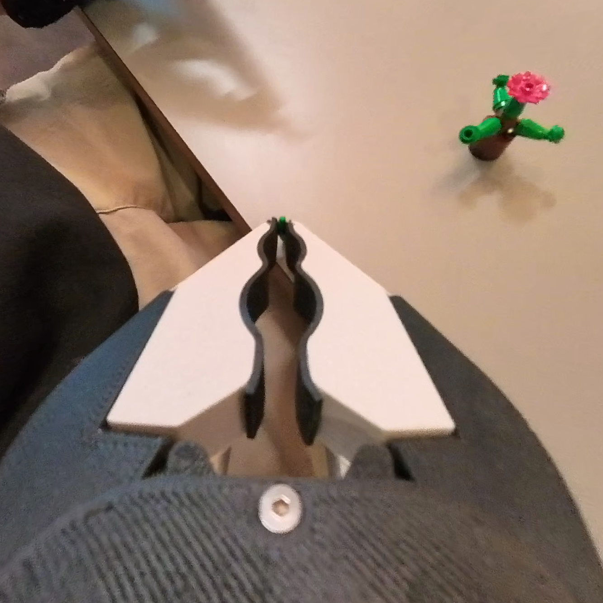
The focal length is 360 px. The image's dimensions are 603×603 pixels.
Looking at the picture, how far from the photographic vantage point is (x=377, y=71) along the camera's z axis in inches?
7.26

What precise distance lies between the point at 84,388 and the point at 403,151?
0.538 ft

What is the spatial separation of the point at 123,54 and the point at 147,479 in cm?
23.1

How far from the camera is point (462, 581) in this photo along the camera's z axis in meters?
0.05

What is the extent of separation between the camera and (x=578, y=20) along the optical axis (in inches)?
7.47

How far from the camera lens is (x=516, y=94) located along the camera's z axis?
136 millimetres

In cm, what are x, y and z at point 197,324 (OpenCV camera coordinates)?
(-2.5, 0.4, 8.5)

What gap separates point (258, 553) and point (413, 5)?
10.28 inches

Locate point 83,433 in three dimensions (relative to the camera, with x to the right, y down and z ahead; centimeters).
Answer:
(-3.8, 2.2, 6.4)

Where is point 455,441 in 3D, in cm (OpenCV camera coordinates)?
(2.6, 2.3, 6.7)

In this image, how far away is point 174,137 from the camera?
188 mm

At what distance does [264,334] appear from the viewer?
0.16 m

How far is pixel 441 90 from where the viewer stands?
180 mm

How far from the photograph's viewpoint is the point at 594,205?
0.536ft

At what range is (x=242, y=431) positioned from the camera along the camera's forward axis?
77 millimetres

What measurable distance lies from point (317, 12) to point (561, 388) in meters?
0.23

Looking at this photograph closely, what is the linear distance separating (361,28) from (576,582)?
237 mm
